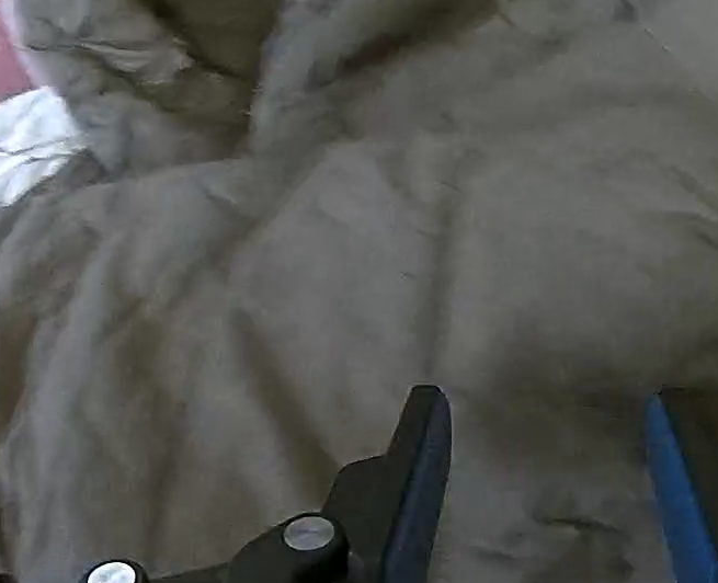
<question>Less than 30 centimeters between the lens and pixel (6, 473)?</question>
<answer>Yes</answer>
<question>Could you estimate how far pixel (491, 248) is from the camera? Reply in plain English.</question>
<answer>It's about 15.3 centimeters away.</answer>
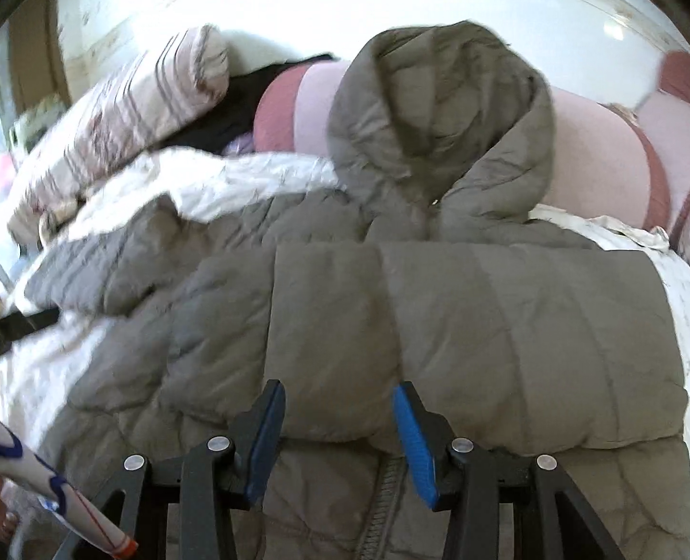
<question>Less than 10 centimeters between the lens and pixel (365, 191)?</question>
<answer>No</answer>
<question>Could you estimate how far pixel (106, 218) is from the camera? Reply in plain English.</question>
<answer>It's about 41.2 centimeters away.</answer>
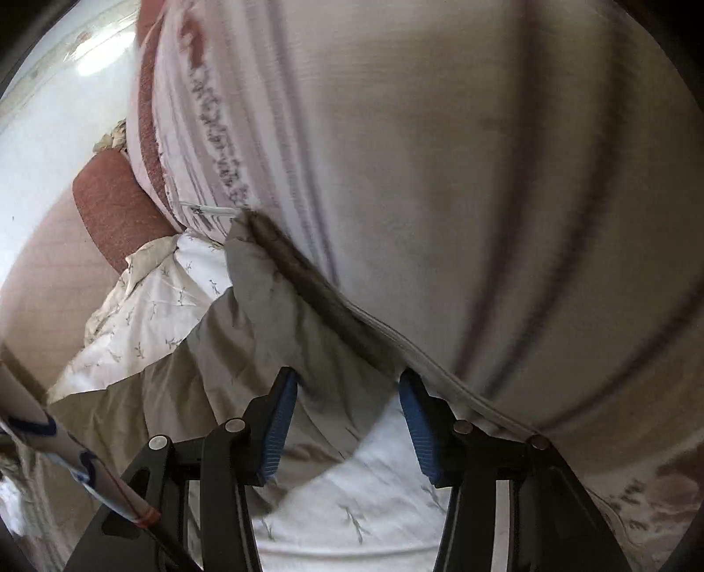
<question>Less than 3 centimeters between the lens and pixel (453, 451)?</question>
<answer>No</answer>
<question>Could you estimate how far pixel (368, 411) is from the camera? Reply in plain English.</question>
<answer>It's about 11.1 centimeters away.</answer>
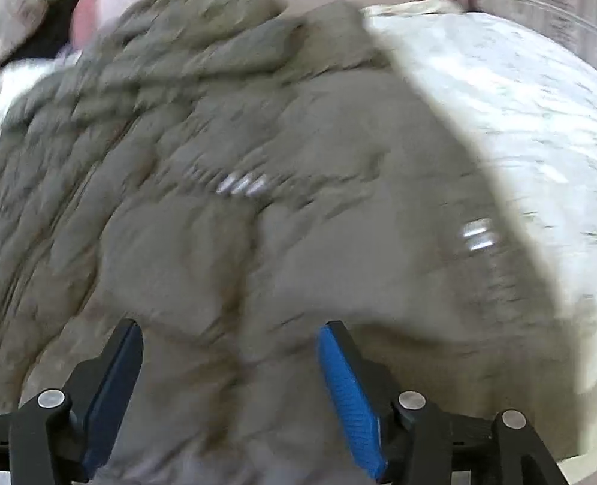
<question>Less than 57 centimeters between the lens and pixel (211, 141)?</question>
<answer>Yes</answer>
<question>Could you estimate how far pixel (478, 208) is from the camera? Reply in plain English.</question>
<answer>It's about 16.8 centimeters away.</answer>
